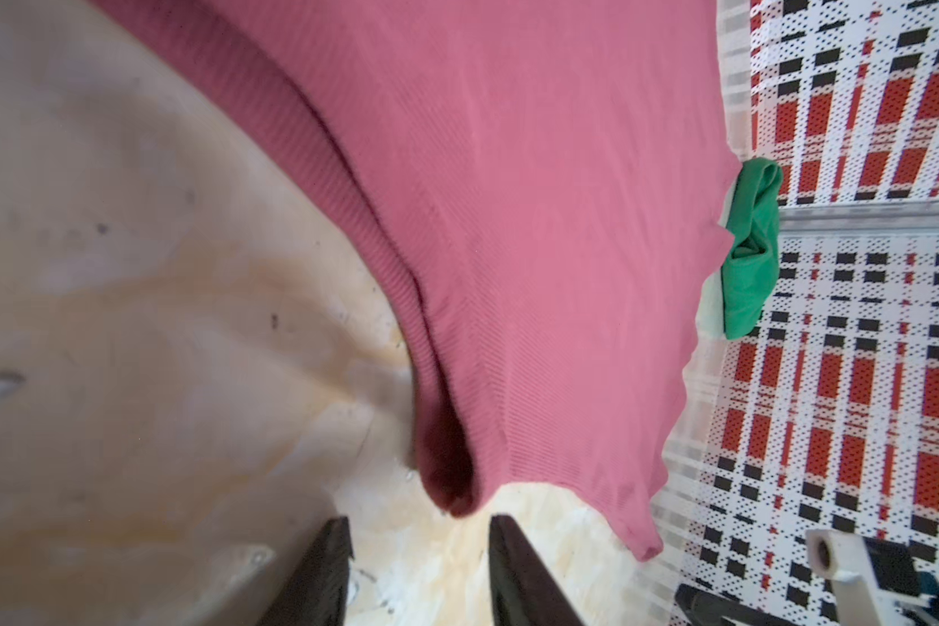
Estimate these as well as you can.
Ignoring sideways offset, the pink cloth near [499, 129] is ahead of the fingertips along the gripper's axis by 2.5 inches.
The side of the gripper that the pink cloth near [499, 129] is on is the right.
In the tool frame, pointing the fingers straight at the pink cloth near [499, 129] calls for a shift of 1.0 inches right and 3.3 inches up.
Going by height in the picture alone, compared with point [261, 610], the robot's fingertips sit higher.
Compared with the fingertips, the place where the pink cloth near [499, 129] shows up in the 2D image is higher.
